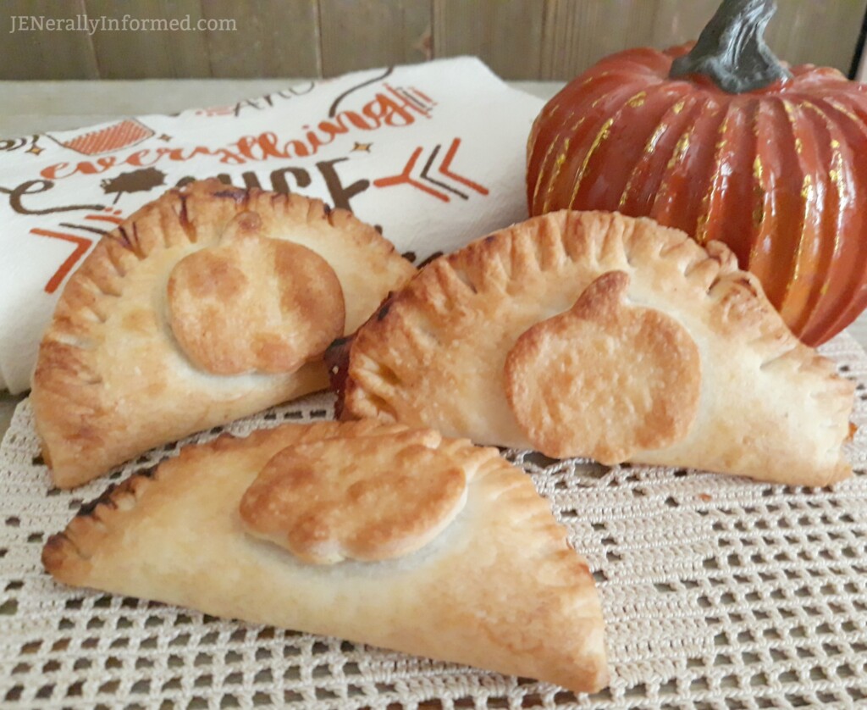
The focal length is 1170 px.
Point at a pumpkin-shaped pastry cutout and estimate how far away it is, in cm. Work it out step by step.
Pixel: (357, 496)
Endpoints: (241, 513), (466, 479)
Size in pixels = √((466 - 241)² + (513 - 479)²) = 228 px
Physical size ≈ 5.0 cm
Depth = focal length · physical size / size in pixels = 1170 · 5.0 / 228 = 25.7 cm
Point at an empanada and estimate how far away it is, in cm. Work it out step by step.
Pixel: (350, 546)
Endpoints: (85, 507), (593, 586)
Size in pixels = √((593 - 85)² + (586 - 507)²) = 514 px
Physical size ≈ 11.2 cm
Depth = focal length · physical size / size in pixels = 1170 · 11.2 / 514 = 25.5 cm
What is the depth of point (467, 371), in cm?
28.7
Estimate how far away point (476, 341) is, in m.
0.29
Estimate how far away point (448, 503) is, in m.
0.25
